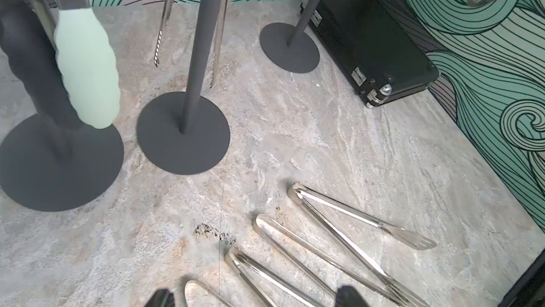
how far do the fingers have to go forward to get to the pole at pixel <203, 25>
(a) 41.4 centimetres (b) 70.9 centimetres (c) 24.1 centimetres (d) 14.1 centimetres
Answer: c
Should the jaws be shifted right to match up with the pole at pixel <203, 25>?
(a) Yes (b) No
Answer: b
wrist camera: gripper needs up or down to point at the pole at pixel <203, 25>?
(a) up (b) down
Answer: a
